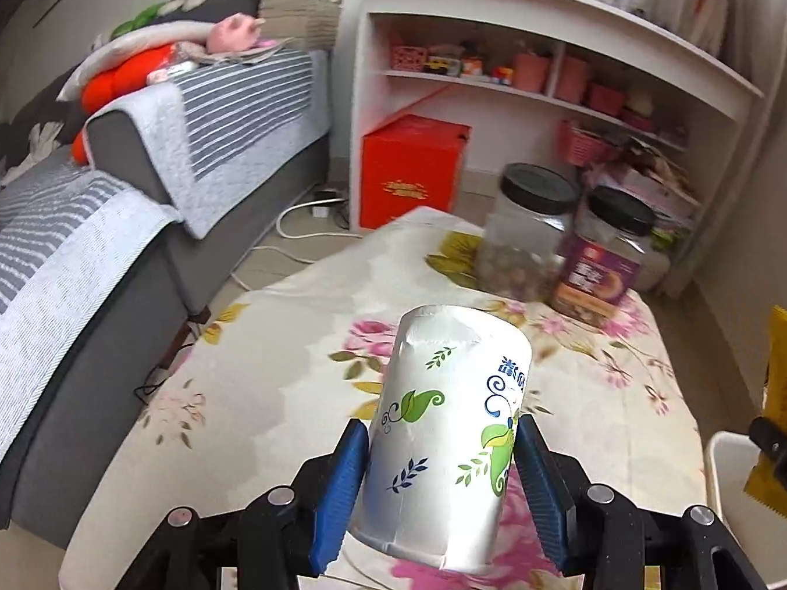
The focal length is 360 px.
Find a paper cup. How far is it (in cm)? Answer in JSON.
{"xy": [442, 430], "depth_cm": 9.4}
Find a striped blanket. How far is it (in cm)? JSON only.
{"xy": [216, 128], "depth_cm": 51.5}
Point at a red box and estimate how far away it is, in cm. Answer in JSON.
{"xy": [413, 160], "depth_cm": 85.0}
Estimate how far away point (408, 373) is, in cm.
10.6
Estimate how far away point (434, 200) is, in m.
0.931
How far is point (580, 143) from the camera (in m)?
0.929
